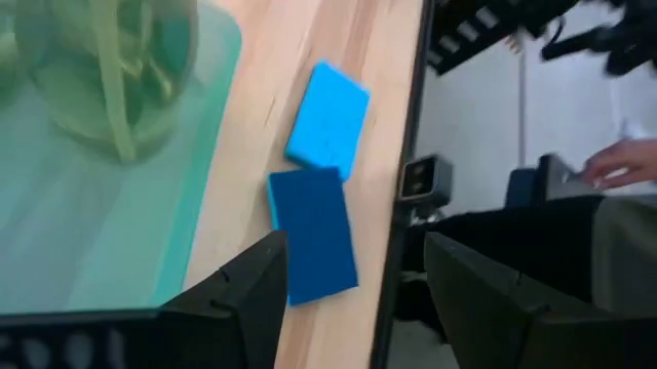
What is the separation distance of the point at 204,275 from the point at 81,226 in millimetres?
87

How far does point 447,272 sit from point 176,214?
0.711 feet

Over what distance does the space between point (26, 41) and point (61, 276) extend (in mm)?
154

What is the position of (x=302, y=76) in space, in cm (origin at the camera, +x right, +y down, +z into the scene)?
(-3.0, -11.5, 34.1)

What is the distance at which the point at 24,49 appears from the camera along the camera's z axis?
0.21 meters

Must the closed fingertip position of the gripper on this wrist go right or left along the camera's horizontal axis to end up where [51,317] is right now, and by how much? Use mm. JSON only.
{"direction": "left", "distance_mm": 40}

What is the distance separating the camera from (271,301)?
8.2cm

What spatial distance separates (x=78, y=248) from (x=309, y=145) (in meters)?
0.19

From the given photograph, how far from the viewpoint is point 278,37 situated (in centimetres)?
33.4

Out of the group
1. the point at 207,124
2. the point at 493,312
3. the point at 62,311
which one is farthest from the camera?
the point at 207,124

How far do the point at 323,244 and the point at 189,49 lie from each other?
0.656 ft

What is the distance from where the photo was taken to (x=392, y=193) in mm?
376

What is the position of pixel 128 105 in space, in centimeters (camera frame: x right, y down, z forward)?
(-14.6, -6.0, 23.7)

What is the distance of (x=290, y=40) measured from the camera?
342mm

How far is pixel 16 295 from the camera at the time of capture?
19.1 cm

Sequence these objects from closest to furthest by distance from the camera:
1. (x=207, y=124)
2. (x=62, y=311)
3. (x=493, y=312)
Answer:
(x=493, y=312) < (x=62, y=311) < (x=207, y=124)

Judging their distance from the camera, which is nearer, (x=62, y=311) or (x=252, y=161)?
(x=62, y=311)

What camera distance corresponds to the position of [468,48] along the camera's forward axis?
74.1cm

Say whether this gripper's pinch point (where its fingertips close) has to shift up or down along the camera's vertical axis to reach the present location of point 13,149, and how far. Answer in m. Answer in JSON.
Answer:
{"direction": "up", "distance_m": 0.043}

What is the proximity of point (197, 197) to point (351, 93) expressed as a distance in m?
0.19

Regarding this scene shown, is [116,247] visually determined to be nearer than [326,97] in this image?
Yes

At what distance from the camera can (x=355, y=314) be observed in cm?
31.9

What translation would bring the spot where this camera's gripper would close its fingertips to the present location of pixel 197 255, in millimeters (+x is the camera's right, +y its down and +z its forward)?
(-112, 32, 142)

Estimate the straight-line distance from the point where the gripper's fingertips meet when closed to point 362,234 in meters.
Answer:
0.24

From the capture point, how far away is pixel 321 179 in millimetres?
302

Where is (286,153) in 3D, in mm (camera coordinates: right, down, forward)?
(-40, -31, 298)

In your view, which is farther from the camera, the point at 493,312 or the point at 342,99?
the point at 342,99
